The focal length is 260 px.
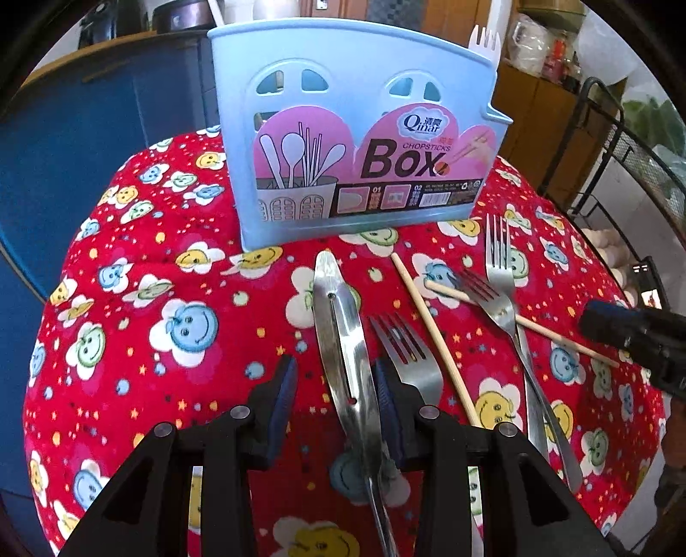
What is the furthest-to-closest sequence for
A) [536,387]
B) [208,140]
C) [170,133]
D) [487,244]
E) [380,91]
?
1. [170,133]
2. [208,140]
3. [487,244]
4. [536,387]
5. [380,91]

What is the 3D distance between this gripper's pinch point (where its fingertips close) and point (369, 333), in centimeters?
2.2

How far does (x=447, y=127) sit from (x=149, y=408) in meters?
0.216

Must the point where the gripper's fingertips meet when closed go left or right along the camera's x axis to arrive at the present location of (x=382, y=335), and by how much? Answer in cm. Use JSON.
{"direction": "right", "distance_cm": 2.2}

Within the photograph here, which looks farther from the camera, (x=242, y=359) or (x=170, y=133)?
(x=170, y=133)

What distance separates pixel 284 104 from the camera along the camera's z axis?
94 millimetres

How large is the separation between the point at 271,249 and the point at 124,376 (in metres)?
0.114

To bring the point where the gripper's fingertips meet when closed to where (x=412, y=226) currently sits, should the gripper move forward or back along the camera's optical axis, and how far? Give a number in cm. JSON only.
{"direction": "forward", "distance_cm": 4.3}

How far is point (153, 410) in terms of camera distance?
9.7 cm

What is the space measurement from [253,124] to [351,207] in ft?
0.248

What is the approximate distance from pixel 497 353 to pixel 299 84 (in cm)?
17.1

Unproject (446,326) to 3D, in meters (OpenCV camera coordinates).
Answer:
(0.060, 0.018, 0.138)

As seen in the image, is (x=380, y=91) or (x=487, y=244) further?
(x=487, y=244)

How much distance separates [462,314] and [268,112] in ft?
0.487

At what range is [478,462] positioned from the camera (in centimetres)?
6.2

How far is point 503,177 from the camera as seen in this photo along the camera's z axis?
0.276 meters

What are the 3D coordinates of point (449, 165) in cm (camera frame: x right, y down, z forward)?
(7.1, -8.1, 14.4)

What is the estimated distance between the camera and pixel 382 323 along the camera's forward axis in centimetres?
13.4

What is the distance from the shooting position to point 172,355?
11.0 cm

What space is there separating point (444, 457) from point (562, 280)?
0.681 ft

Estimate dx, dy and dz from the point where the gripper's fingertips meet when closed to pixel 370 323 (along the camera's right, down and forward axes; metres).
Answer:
(0.017, -0.020, 0.003)

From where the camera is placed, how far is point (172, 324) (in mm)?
116

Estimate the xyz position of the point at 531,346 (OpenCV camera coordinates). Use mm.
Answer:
(124, 34, 134)

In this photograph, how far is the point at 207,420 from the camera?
0.333 ft

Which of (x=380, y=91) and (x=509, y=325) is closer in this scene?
(x=380, y=91)

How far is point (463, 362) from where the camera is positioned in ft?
0.412

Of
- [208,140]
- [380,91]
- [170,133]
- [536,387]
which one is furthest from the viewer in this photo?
[170,133]
